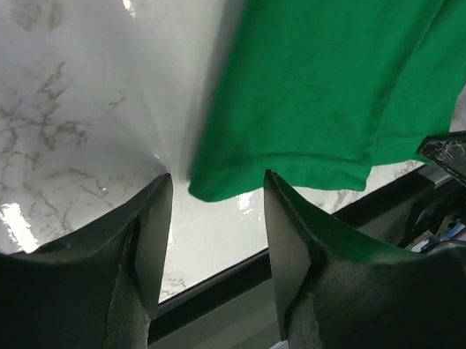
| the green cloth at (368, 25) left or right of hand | right |
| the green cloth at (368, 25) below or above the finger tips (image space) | above |
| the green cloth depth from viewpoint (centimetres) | 15.1 |
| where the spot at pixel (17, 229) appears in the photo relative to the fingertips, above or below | below |
